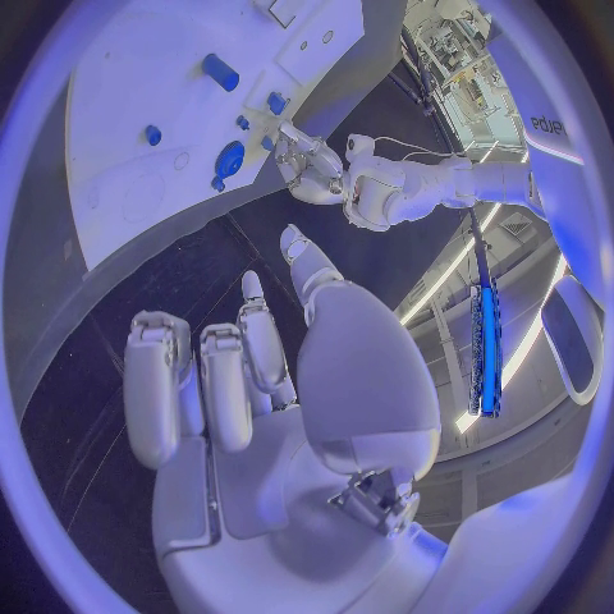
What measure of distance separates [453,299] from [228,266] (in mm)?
3583

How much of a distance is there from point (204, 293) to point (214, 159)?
0.653 metres

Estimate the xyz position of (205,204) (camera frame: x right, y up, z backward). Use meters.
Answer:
(-0.200, 0.171, -0.304)

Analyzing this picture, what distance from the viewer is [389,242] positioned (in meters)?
1.069

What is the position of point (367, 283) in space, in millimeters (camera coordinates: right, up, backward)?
(473, 130, -1168)

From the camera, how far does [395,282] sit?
3.899ft

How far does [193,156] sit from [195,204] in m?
0.102

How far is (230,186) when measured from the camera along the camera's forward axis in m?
0.340

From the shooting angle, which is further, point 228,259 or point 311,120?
point 228,259

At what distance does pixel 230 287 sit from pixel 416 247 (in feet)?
4.215

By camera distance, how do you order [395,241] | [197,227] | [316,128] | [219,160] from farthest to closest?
1. [395,241]
2. [316,128]
3. [197,227]
4. [219,160]

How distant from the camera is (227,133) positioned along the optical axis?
20.0 centimetres

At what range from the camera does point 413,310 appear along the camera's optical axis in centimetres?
201.5

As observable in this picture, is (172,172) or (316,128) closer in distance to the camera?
(172,172)

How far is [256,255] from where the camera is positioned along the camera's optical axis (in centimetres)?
101.9

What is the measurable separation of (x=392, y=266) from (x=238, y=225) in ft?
3.476

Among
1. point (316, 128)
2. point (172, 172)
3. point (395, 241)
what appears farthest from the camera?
point (395, 241)

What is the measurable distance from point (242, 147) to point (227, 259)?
2.342 feet

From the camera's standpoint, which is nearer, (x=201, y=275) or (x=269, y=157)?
(x=269, y=157)

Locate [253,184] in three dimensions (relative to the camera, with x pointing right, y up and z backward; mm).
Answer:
(-136, 281, -442)

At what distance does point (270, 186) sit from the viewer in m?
0.564

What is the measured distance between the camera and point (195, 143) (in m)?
0.161

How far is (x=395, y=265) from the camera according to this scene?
113.6 centimetres
